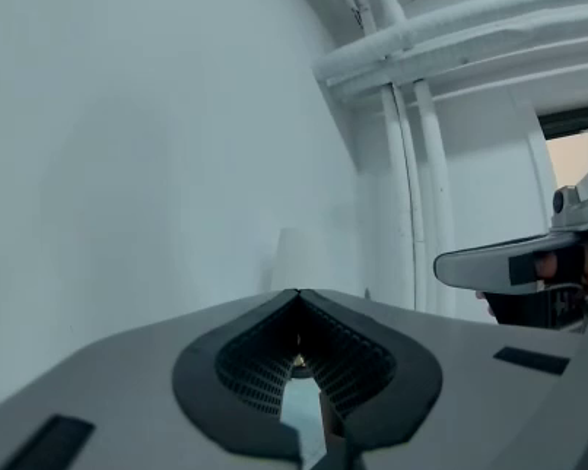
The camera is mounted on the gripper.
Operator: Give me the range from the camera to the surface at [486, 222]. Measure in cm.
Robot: 90.5 centimeters
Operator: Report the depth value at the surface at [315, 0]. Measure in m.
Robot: 1.003 meters
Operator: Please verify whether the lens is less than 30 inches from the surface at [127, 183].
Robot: yes
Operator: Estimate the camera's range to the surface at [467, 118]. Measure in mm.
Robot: 920 millimeters
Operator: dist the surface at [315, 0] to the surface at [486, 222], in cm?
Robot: 180.9 centimeters
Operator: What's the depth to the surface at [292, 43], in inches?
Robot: 31.0 inches
